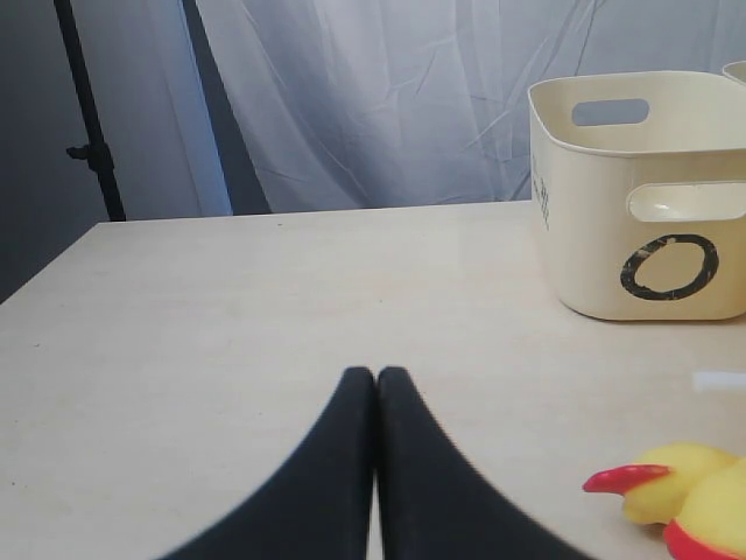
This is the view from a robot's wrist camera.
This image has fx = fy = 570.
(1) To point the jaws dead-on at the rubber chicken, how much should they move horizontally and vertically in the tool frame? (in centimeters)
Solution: Right 14.2 cm, then down 12.0 cm
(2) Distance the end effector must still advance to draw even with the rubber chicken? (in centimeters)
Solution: Roughly 10.9 cm
